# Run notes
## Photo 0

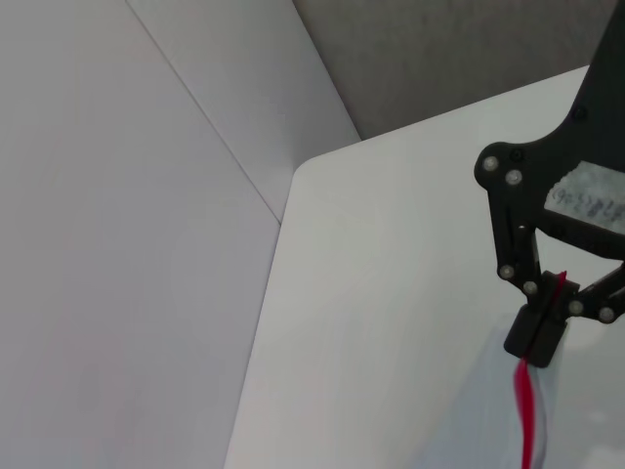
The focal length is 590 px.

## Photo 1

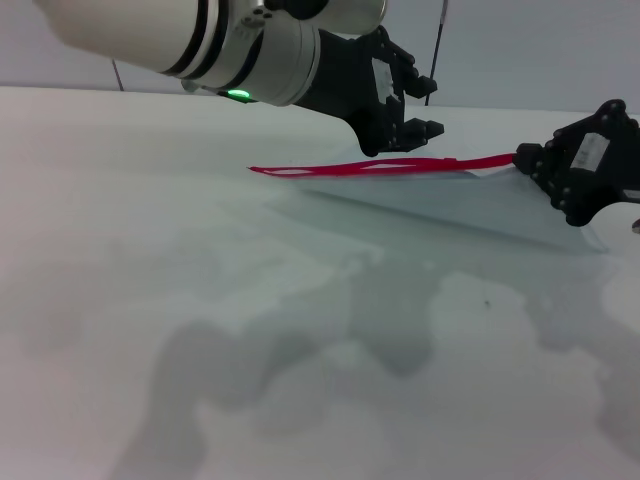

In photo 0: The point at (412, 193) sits 29.4 cm from the camera.
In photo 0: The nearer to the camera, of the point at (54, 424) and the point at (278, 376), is the point at (54, 424).
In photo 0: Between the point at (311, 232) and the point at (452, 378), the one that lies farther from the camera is the point at (311, 232).
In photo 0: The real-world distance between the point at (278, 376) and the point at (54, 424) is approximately 10.0 cm.
